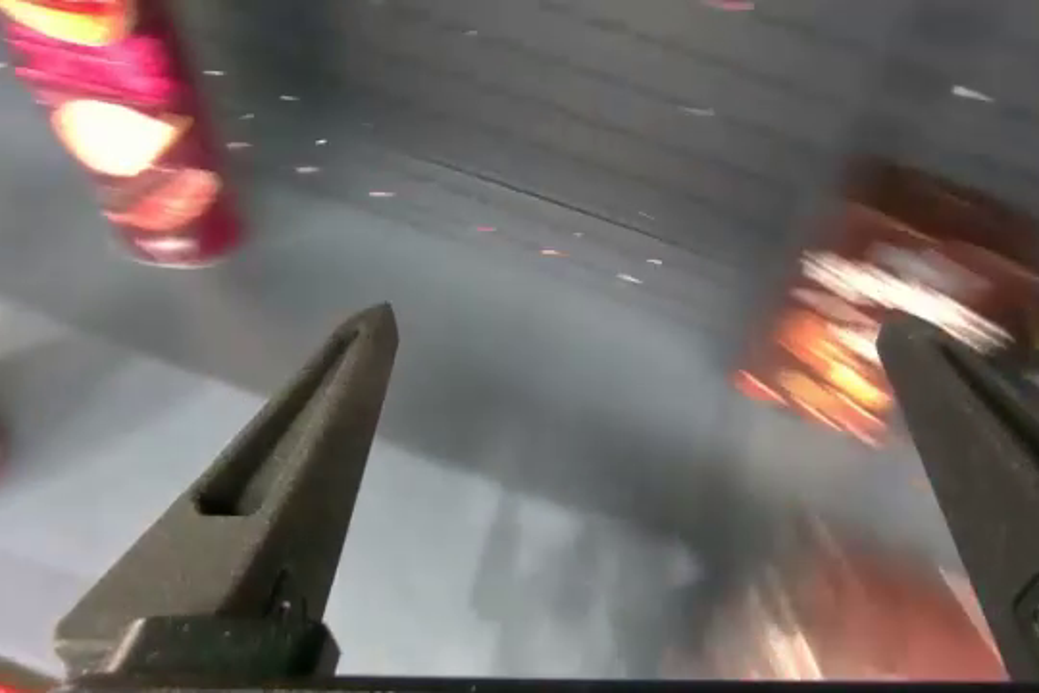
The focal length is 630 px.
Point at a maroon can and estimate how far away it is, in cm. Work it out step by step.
Pixel: (106, 74)
Opposite edges: (66, 145), (196, 94)
Size in the image = sqrt((196 - 66)^2 + (145 - 94)^2) = 140 px
Physical size: about 7.1 cm
Distance = focal length * physical size / size in the image = 630 * 7.1 / 140 = 31.9 cm
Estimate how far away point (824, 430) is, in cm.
40.2
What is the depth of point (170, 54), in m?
0.310
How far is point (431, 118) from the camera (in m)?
0.441
